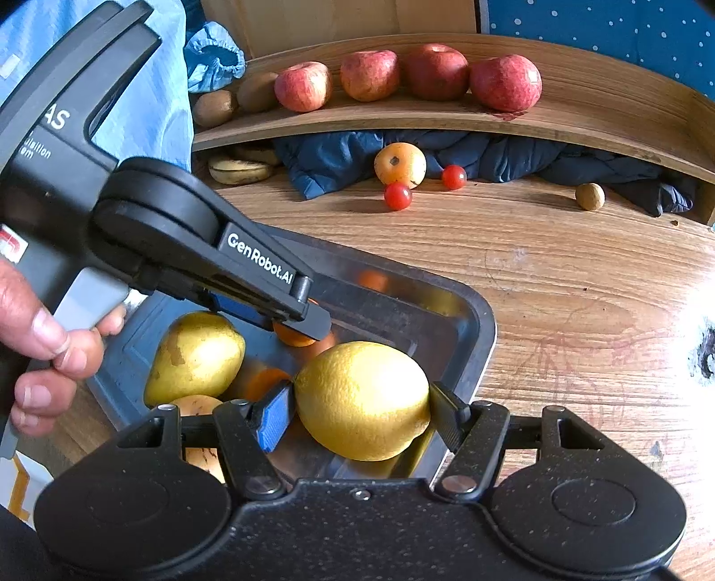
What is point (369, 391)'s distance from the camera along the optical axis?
11.4 centimetres

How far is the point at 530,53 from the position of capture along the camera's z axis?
24.3 centimetres

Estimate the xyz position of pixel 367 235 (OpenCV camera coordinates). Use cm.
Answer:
(0.5, -6.0, 26.8)

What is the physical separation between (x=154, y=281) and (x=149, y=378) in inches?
3.29

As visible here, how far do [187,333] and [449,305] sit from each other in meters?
0.156

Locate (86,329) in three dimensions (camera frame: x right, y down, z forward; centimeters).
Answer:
(-10.5, 0.8, 9.6)

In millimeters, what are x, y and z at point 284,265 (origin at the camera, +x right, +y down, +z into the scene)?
(-27, -15, 115)

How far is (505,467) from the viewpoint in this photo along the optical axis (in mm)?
140

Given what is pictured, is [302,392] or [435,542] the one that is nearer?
[435,542]

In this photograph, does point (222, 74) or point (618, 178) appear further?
point (222, 74)

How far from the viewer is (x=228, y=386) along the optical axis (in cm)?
19.7

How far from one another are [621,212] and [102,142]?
0.562 metres

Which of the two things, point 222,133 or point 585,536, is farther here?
point 222,133

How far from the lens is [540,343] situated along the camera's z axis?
0.597 ft

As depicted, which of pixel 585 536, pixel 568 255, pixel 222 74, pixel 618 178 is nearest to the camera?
pixel 585 536

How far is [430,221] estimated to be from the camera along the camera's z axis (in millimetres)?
266

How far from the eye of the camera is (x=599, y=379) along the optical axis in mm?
159

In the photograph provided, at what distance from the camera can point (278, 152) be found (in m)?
0.352

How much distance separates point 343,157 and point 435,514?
0.314m

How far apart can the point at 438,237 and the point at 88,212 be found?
0.760 feet

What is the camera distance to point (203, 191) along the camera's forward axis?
0.268 ft

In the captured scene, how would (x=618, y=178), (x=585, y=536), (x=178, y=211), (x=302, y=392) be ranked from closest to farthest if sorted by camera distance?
(x=585, y=536)
(x=178, y=211)
(x=302, y=392)
(x=618, y=178)

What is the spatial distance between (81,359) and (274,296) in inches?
3.10
